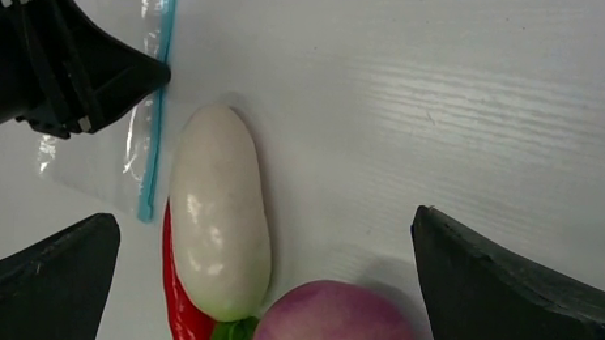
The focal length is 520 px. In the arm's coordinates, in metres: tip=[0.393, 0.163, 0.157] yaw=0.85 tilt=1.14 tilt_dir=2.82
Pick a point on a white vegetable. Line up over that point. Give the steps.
White vegetable: pixel (218, 212)
Going straight down, the gripper lands at: (444, 219)
Offset right in the image ≈ -0.109 m
Offset up in the image ≈ 0.006 m
Image right, in the arm's axes = (cos(yaw), sin(yaw)) = (cos(0.85), sin(0.85)) = (0.660, 0.751)
Image up, in the arm's axes = (-sin(yaw), cos(yaw)) = (-0.751, 0.660)
Move = offset right * image right + offset up * image up = -0.109 * (0.660, 0.751) + 0.006 * (-0.751, 0.660) = (-0.076, -0.078) m
New position = tip + move = (0.393, 0.163) + (-0.076, -0.078) = (0.317, 0.085) m
Length of the move = sqrt((-0.076)^2 + (-0.078)^2) = 0.109 m
Lined up already (within 0.02 m)? 0.109 >= 0.02, so no
